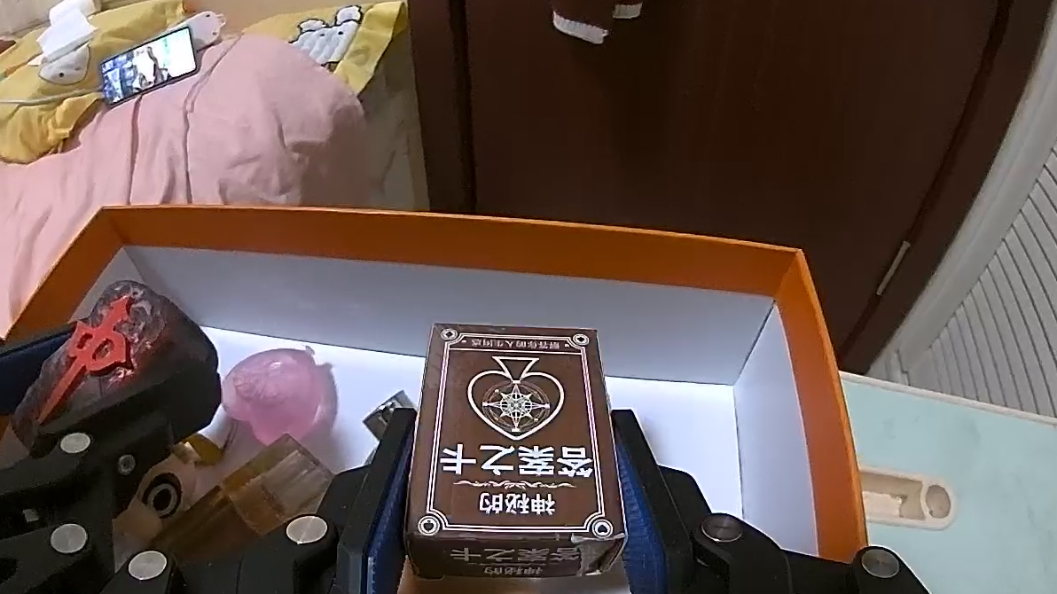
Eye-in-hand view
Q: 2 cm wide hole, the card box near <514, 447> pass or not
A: No
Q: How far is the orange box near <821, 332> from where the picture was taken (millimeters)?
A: 116 mm
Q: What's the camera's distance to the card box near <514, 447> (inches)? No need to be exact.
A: 4 in
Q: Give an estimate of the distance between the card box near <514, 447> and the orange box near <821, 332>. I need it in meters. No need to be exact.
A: 0.08 m
